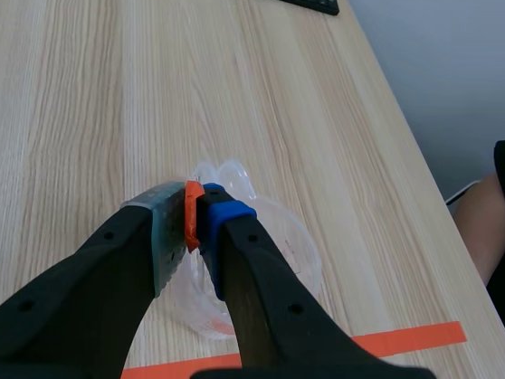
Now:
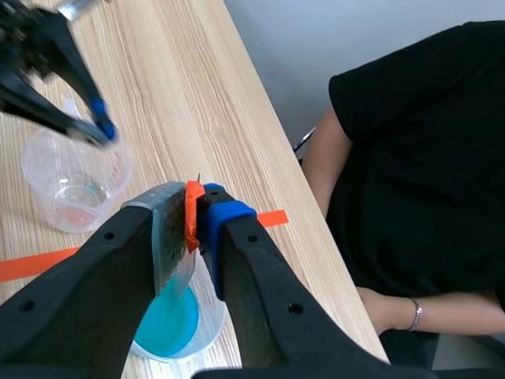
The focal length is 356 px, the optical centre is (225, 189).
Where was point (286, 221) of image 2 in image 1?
[463, 339]
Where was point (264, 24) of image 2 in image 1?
[400, 74]
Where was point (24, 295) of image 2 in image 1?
on the gripper
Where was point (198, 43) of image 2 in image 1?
[347, 93]
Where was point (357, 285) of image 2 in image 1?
out of view
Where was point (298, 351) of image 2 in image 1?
on the gripper
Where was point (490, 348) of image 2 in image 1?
out of view
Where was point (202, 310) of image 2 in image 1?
out of view
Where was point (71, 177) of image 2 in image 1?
hidden
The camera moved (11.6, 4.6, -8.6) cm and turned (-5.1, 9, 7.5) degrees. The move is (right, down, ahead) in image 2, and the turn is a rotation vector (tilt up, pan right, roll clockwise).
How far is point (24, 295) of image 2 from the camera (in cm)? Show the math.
In image 1: it moves with the camera, so can't triangulate
Depth by eye ≈ 6.6 cm
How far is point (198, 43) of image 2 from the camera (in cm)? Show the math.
In image 1: (347, 93)
Lens distortion: small
With the camera's turn undone = (347, 93) rotated by (5.1, -9, -7.5) degrees = (275, 51)
Shift in x = 275 − 198 = 77 px
Pixels from centre = 275 − 225 = 50 px
Depth = (focal length × move right − pixels from centre × move ahead) / shift = (356 × 11.6 − 50 × (-8.6)) / 77 = (4129.6 − (-430)) / 77 = 4559.6 / 77 = 59.2 cm
